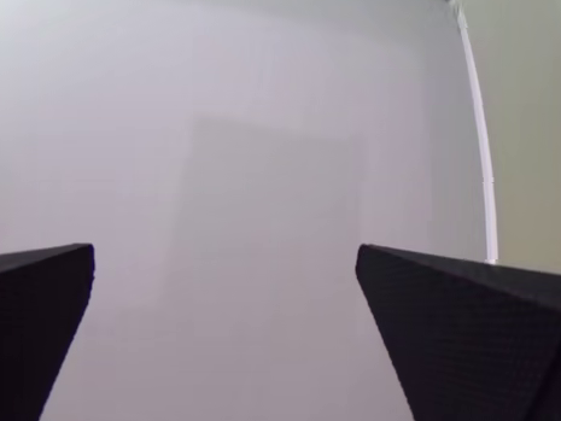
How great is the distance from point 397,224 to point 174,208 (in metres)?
0.392

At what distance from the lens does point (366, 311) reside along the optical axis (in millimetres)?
681

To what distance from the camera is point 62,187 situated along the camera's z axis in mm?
632

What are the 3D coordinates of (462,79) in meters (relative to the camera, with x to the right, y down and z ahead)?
(0.429, -0.286, 0.859)

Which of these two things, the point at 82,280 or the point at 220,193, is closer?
the point at 82,280

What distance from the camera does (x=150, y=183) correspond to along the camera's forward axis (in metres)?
0.665

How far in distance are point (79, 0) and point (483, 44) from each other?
975mm

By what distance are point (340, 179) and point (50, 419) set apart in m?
0.647

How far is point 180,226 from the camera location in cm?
65.9

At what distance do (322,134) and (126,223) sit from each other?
1.247ft

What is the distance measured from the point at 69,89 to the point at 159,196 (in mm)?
274

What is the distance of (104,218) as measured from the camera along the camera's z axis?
0.636m

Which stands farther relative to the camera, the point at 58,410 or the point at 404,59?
the point at 404,59

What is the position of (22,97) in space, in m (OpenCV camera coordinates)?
(-0.485, -0.203, 0.651)

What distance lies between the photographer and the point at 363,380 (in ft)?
2.128

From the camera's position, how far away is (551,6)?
106.3 centimetres

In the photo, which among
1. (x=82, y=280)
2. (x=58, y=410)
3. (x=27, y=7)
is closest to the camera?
(x=82, y=280)

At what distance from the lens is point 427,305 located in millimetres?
80

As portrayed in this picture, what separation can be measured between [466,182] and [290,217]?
0.380 m

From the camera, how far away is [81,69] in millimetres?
687

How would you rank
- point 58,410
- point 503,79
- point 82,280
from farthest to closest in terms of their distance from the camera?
point 503,79 → point 58,410 → point 82,280

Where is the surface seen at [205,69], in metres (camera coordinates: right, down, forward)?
(-0.138, -0.263, 0.735)
